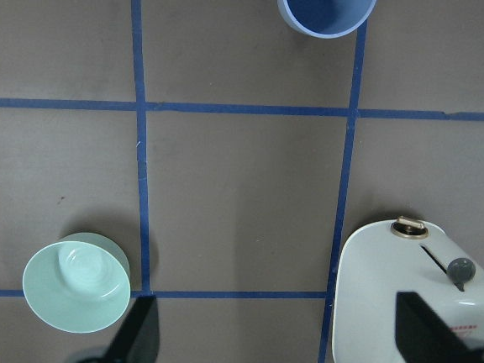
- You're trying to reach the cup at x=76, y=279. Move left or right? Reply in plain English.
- It's left for the cup at x=76, y=279.
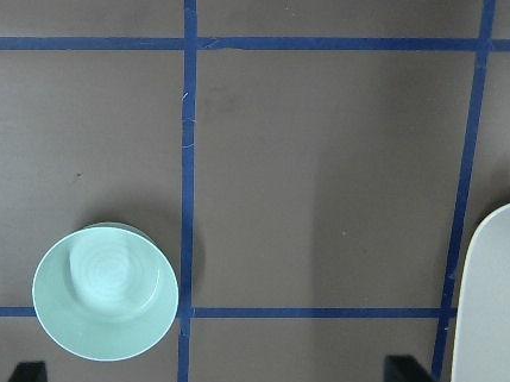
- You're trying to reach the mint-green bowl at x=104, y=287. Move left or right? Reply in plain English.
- It's left for the mint-green bowl.
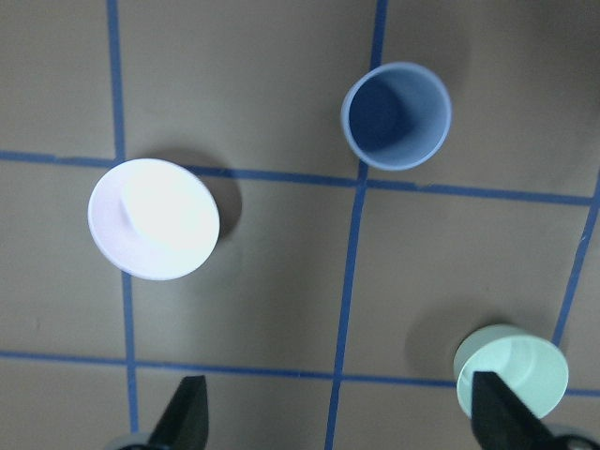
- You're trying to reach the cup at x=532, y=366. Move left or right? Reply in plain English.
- It's right for the cup at x=532, y=366.
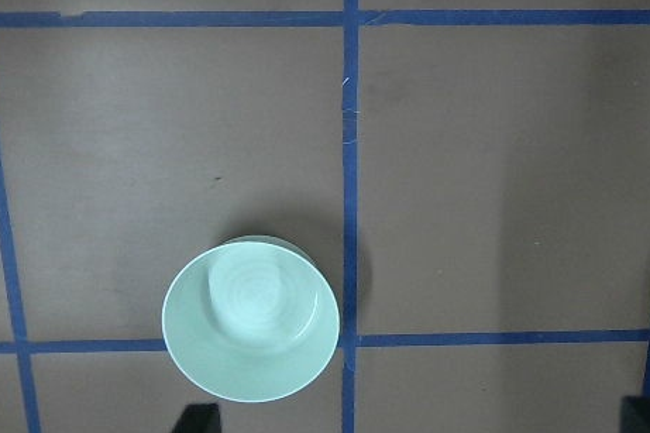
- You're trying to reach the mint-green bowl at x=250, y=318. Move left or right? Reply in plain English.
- It's left for the mint-green bowl.
